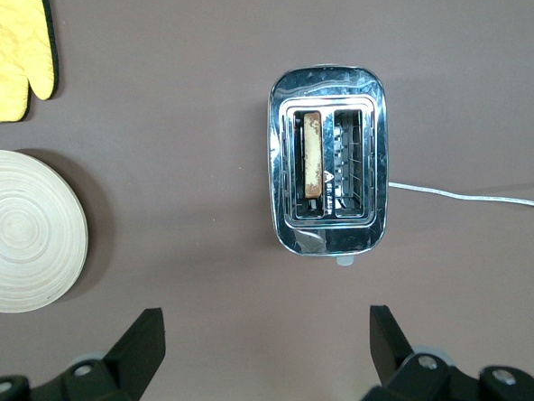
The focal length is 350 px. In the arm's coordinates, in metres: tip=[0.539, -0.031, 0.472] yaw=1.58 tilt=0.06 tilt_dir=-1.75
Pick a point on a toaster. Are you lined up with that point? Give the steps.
Toaster: at (327, 111)
Spot straight below the gripper: (293, 206)
Offset right in the image ≈ 0.046 m
Offset up in the image ≈ 0.123 m
Image right, in the arm's axes = (cos(yaw), sin(yaw)) = (cos(1.58), sin(1.58)) = (-0.009, 1.000)
Image up, in the arm's axes = (-sin(yaw), cos(yaw)) = (-1.000, -0.009)
Move = offset right · image right + offset up · image up = 0.046 · (-0.009, 1.000) + 0.123 · (-1.000, -0.009) = (-0.123, 0.045) m
Target = tip + move = (0.539, -0.031) + (-0.123, 0.045) = (0.416, 0.014) m
Distance to move = √((-0.123)² + 0.045²) = 0.131 m
Lined up (within 0.02 m)? 0.131 ≥ 0.02, so no
